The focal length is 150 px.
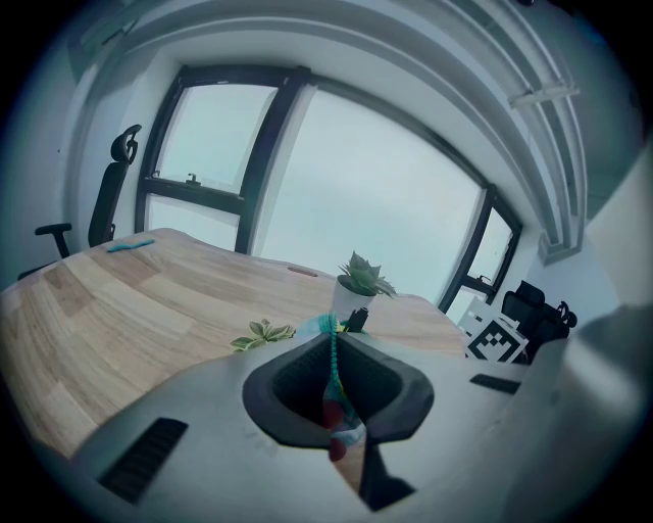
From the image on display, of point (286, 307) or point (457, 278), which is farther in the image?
point (457, 278)

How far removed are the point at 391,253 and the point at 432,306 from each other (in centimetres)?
46.1

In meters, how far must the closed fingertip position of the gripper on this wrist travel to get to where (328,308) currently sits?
0.316

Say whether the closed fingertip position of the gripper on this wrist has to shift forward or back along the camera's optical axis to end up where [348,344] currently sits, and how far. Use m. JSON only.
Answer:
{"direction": "back", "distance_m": 0.024}

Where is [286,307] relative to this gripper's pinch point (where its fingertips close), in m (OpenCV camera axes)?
(-0.114, 0.065, 0.251)

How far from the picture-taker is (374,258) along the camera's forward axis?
102.9cm

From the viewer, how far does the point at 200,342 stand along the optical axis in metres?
0.189

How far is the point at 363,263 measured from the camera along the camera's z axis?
408 millimetres

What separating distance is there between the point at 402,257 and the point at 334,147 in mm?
858

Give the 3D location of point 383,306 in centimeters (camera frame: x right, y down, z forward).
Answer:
(19.5, 17.2, 53.1)

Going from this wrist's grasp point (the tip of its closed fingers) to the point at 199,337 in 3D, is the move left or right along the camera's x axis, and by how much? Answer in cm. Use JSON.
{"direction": "left", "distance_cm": 22.5}

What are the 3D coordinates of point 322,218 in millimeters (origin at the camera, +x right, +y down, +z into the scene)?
(-40, -252, 910)

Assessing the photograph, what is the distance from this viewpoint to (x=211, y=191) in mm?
730

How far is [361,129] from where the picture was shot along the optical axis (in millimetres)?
761

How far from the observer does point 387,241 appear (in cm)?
100.2

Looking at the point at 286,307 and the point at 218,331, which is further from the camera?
the point at 286,307

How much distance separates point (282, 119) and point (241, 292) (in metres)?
0.864

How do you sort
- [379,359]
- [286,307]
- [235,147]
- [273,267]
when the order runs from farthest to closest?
1. [235,147]
2. [273,267]
3. [286,307]
4. [379,359]

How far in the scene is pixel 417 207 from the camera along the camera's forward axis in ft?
3.125

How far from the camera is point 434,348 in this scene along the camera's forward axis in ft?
1.182

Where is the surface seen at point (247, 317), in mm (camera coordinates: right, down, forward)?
(-170, 119, 286)

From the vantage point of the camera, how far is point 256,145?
65.2 cm

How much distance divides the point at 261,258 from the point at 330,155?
69.9 centimetres

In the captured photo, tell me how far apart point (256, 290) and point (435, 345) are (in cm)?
53.9

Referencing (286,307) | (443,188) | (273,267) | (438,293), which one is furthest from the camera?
(438,293)

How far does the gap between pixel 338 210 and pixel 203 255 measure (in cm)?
72.8
